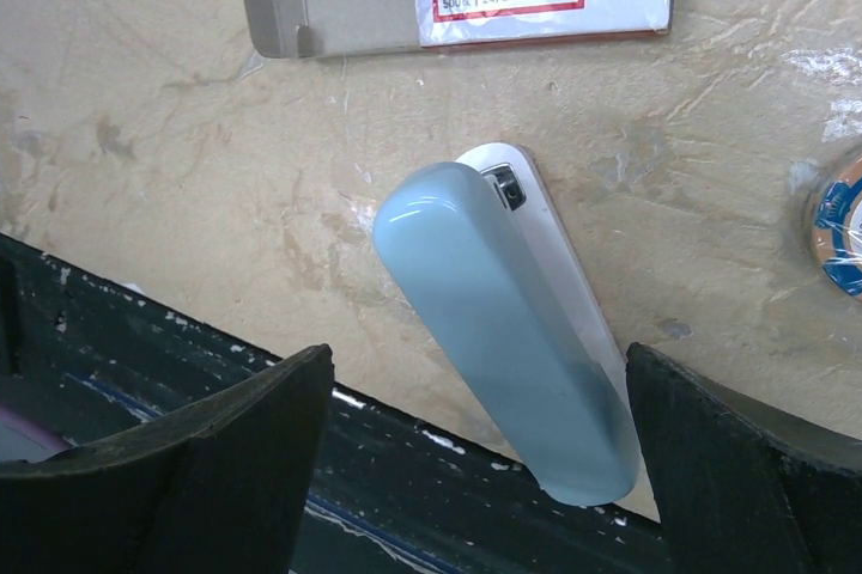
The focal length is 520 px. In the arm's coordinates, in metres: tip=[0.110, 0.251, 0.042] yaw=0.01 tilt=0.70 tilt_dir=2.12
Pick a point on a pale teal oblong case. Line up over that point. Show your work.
Pale teal oblong case: at (509, 329)
Where the gripper would land: (515, 348)
Error right in the image ≈ 0.016 m
Error up in the image ≈ 0.024 m
Image right, in the arm's axes = (cos(yaw), sin(yaw)) = (cos(0.01), sin(0.01)) = (1.000, 0.010)
Image up, in the arm's axes = (-sin(yaw), cos(yaw)) = (-0.010, 1.000)
Move = error right * image right + error up * image up = 0.016 * (1.000, 0.010) + 0.024 * (-0.010, 1.000) = (0.016, 0.024) m
Target = tip + move = (0.110, 0.251) + (0.016, 0.024) = (0.126, 0.275) m
Length of the move = sqrt(0.016^2 + 0.024^2) = 0.029 m
Lined up before the move (within 0.02 m)? 0.029 >= 0.02, so no
